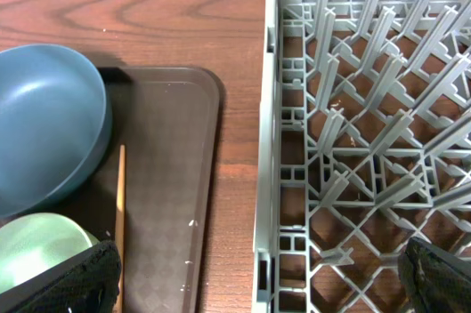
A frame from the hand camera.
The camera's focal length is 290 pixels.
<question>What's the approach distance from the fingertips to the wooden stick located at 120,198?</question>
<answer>18.7 cm.</answer>
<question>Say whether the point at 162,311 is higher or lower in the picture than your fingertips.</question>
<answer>Lower.</answer>
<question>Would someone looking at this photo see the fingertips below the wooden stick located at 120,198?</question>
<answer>Yes.</answer>
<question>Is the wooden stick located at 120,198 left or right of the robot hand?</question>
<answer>Left.</answer>
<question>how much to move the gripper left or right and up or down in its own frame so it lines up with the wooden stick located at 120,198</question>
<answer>14.4 cm to the left, then 9.4 cm down.</answer>
